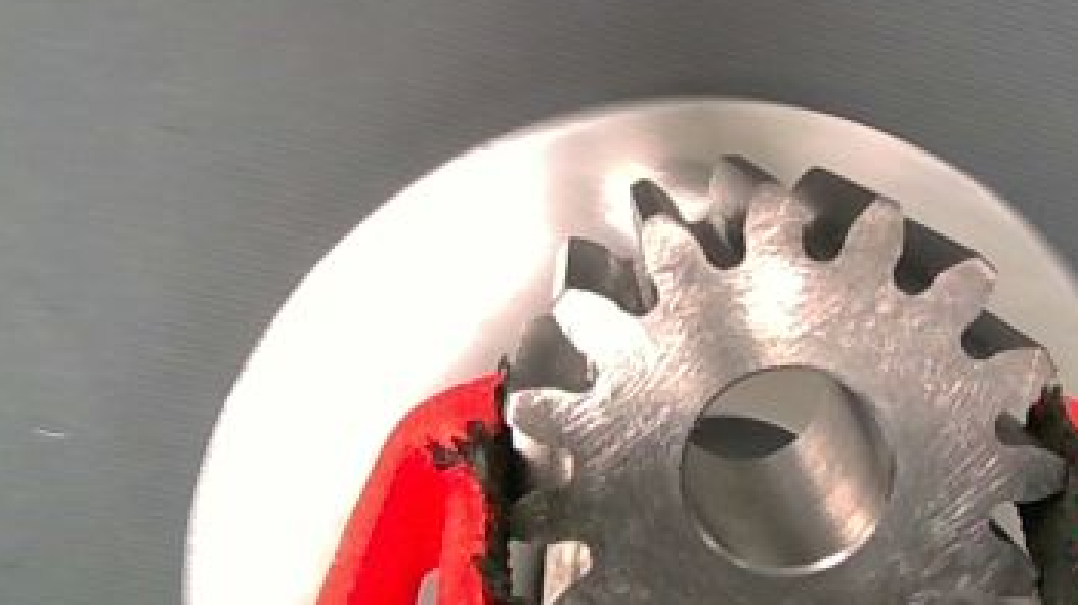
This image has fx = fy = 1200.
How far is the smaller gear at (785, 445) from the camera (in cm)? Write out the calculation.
Real size ≈ 3.7 cm
Edge pixels: (528, 468), (1020, 425)
Size in the image = √((1020 − 528)² + (468 − 425)²) = 494 px
Depth = focal length × real size / size in the image = 1200 × 3.7 / 494 = 9.0 cm
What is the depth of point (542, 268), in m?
0.17
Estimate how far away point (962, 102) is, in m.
0.18
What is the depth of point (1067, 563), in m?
0.09
